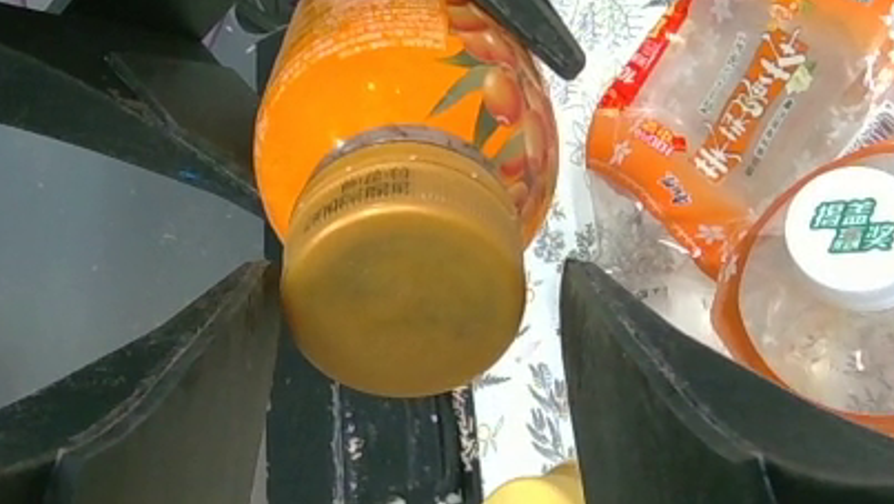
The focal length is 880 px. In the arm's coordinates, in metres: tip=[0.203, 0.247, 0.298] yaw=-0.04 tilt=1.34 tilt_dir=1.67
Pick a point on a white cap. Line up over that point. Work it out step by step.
White cap: pixel (861, 240)
Where the gripper would land: (418, 279)
Offset right in the picture ≈ 0.064 m
Offset up in the picture ≈ 0.020 m
Picture right, in the arm's axes = (cos(yaw), sin(yaw)) = (cos(-0.04), sin(-0.04)) = (0.999, -0.040)
Picture up, in the arm's axes = (-sin(yaw), cos(yaw)) = (0.040, 0.999)
Move = offset right * picture right + offset up * picture up = 0.064 * (0.999, -0.040) + 0.020 * (0.040, 0.999) = (0.065, 0.017) m
Goal = tip + move = (0.203, 0.247) + (0.065, 0.017) = (0.268, 0.264) m
Distance to move = sqrt(0.065^2 + 0.017^2) = 0.067 m
Already lined up (within 0.02 m)? 0.067 >= 0.02, so no
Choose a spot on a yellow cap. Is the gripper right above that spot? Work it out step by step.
Yellow cap: pixel (404, 247)
Where the gripper would land: (418, 279)
Offset right in the picture ≈ 0.009 m
Offset up in the picture ≈ -0.001 m
Picture right, in the arm's axes = (cos(yaw), sin(yaw)) = (cos(-0.04), sin(-0.04)) = (0.999, -0.040)
Picture up, in the arm's axes = (-sin(yaw), cos(yaw)) = (0.040, 0.999)
Move = offset right * picture right + offset up * picture up = 0.009 * (0.999, -0.040) + (-0.001) * (0.040, 0.999) = (0.009, -0.001) m
Goal = tip + move = (0.203, 0.247) + (0.009, -0.001) = (0.212, 0.246) m
Distance to move = sqrt(0.009^2 + (-0.001)^2) = 0.009 m
Lined up (within 0.02 m)? 0.009 < 0.02, so yes
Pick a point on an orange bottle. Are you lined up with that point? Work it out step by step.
Orange bottle: pixel (404, 140)
Where the gripper would land: (418, 279)
Offset right in the picture ≈ 0.004 m
Offset up in the picture ≈ 0.021 m
Picture right, in the arm's axes = (cos(yaw), sin(yaw)) = (cos(-0.04), sin(-0.04)) = (0.999, -0.040)
Picture up, in the arm's axes = (-sin(yaw), cos(yaw)) = (0.040, 0.999)
Move = offset right * picture right + offset up * picture up = 0.004 * (0.999, -0.040) + 0.021 * (0.040, 0.999) = (0.005, 0.021) m
Goal = tip + move = (0.203, 0.247) + (0.005, 0.021) = (0.208, 0.268) m
Distance to move = sqrt(0.005^2 + 0.021^2) = 0.022 m
Lined up (within 0.02 m)? 0.022 >= 0.02, so no
